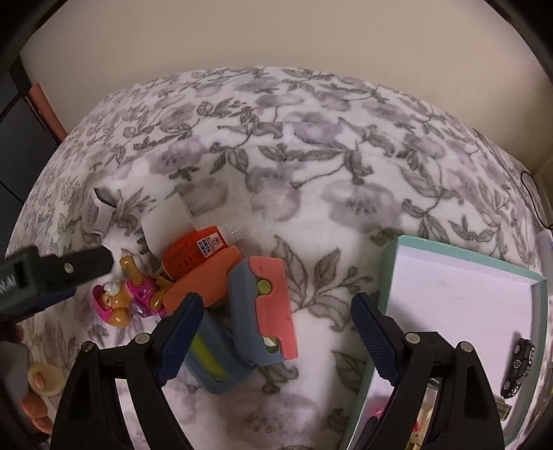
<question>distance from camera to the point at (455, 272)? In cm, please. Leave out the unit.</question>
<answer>13.8</answer>
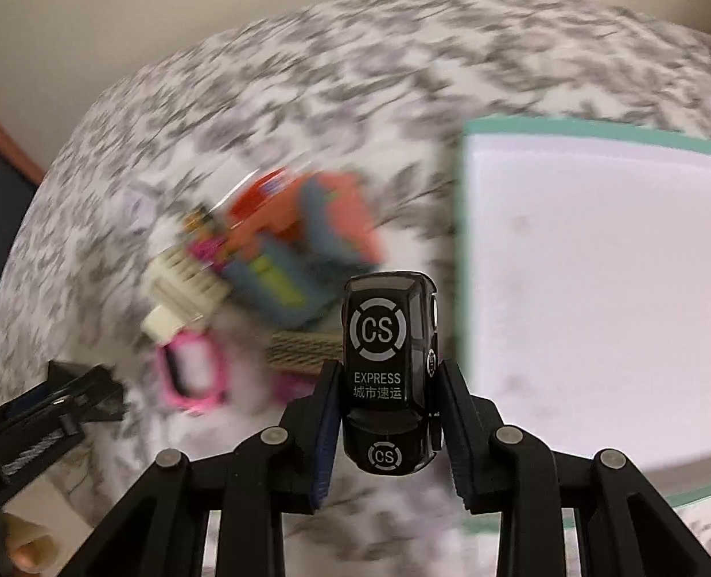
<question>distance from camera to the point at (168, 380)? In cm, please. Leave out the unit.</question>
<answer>20.1</answer>
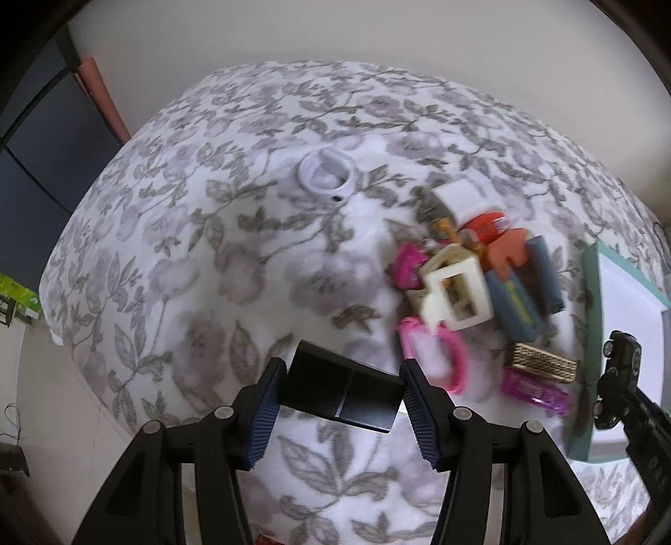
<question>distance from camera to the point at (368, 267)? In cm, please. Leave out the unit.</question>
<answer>20.1</answer>
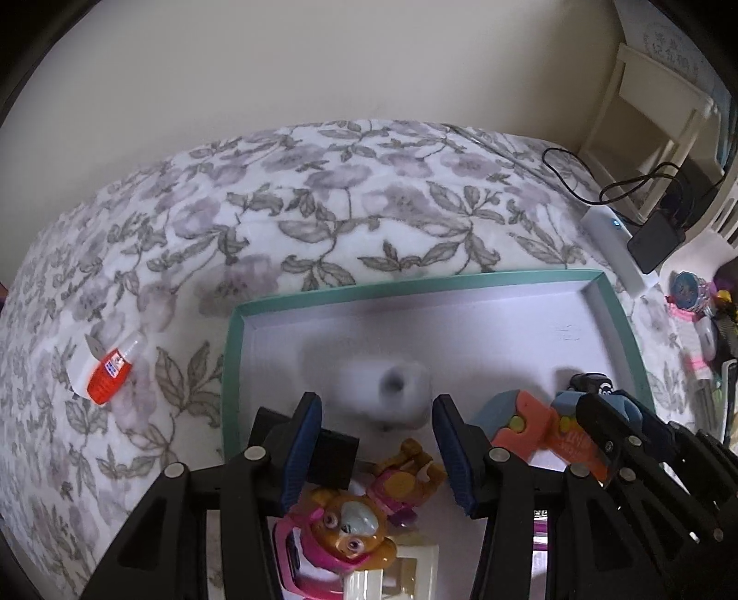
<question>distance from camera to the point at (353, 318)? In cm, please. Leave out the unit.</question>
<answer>18.5</answer>
